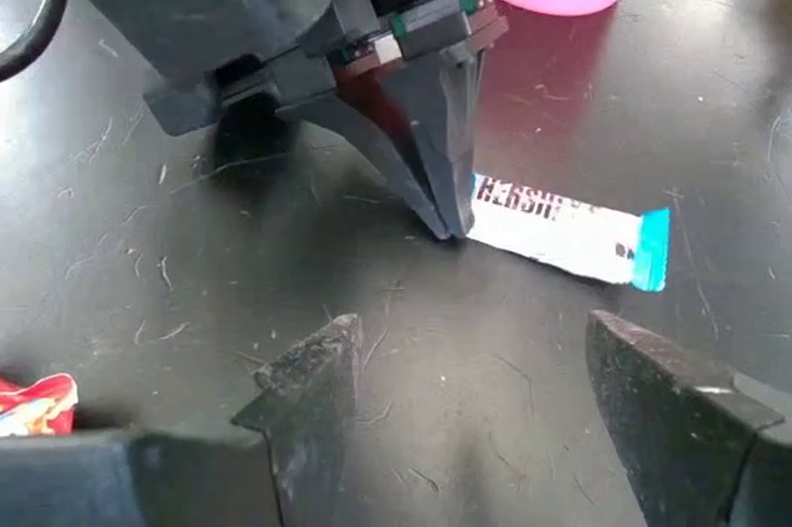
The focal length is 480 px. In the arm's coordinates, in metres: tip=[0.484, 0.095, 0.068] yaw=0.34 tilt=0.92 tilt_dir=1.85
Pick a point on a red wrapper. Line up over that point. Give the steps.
Red wrapper: at (5, 410)
Spot straight below the gripper: (439, 412)
Error right in the image ≈ -0.124 m
Error up in the image ≈ -0.008 m
Image right, in the arm's axes = (cos(yaw), sin(yaw)) = (cos(0.34), sin(0.34)) = (0.943, 0.333)
Image up, in the arm's axes = (-sin(yaw), cos(yaw)) = (-0.333, 0.943)
Move = error right × image right + error up × image up = -0.124 × (0.943, 0.333) + (-0.008) × (-0.333, 0.943) = (-0.114, -0.049) m
Goal = tip + move = (0.484, 0.095) + (-0.114, -0.049) = (0.370, 0.046) m
Length of the move = √((-0.114)² + (-0.049)²) = 0.124 m
Already lined up (within 0.02 m)? 0.124 ≥ 0.02, so no
